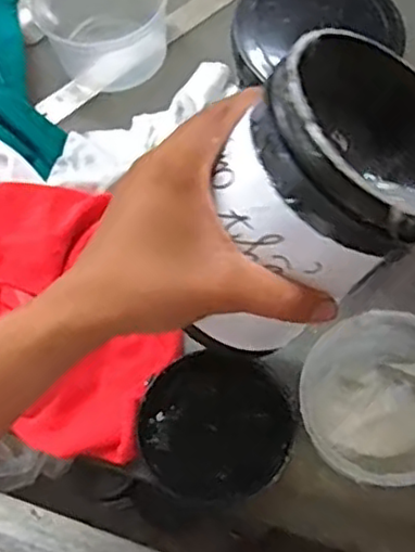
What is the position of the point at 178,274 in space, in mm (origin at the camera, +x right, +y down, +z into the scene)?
(-13, 0, 341)

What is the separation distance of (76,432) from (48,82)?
326 mm

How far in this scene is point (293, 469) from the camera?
51.3 cm

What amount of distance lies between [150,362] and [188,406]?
4.7cm

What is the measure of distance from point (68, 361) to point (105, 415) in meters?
0.176

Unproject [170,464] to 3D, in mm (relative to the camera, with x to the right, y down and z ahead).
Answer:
(-27, 136, 511)

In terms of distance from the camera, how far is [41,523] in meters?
0.506

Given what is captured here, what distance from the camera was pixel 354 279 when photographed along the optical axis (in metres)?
0.347

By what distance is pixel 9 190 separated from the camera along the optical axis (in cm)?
56.7

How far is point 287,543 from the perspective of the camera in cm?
118.7

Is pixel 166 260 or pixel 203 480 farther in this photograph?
pixel 203 480

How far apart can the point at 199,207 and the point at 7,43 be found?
0.371m

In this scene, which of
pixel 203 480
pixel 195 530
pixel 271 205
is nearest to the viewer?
pixel 271 205

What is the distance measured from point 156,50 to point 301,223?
1.296ft

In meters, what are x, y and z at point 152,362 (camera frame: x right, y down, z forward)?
(-0.041, 0.067, 0.546)

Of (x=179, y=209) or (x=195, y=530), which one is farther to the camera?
(x=195, y=530)

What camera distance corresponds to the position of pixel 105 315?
0.342 m

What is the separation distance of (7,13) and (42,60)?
0.167 feet

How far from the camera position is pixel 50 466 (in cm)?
132.1

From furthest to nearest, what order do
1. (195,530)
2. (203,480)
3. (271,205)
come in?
1. (195,530)
2. (203,480)
3. (271,205)

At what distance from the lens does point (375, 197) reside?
0.985 feet

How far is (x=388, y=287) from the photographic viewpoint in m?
0.554
